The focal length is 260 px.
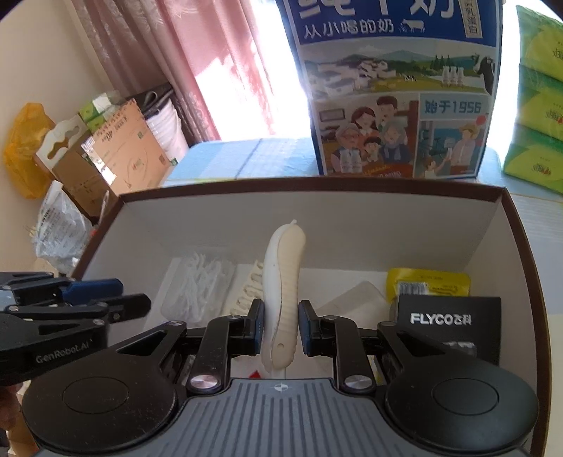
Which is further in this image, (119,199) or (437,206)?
(119,199)

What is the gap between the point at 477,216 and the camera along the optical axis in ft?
0.50

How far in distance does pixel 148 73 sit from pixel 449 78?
1576 mm

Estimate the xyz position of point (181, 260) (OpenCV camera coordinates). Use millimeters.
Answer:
(-125, 22, 313)

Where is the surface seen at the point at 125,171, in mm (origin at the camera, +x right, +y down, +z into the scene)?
(-626, -285, 899)

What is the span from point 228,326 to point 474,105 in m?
0.31

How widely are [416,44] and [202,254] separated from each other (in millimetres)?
309

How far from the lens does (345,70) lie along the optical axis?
19.8 centimetres

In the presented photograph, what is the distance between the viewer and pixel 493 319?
0.418 ft

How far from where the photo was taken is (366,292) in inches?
8.59

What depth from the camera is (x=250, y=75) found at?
3.569ft

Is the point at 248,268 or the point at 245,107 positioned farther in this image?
the point at 245,107

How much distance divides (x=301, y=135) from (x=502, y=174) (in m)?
0.34

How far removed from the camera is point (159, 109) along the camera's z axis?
3.397 feet

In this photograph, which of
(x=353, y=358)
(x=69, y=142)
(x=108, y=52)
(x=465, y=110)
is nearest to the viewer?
(x=353, y=358)

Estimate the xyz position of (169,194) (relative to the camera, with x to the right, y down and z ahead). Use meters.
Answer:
(-0.101, -0.043, 0.219)

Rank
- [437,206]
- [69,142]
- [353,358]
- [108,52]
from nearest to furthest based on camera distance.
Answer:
[353,358] → [437,206] → [69,142] → [108,52]

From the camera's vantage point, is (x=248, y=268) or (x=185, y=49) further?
(x=185, y=49)

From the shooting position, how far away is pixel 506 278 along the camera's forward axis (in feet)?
0.41

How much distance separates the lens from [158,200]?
227mm

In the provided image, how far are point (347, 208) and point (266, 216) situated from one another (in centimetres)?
6.6

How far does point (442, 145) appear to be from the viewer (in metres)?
0.25

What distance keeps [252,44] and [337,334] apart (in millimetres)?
1302
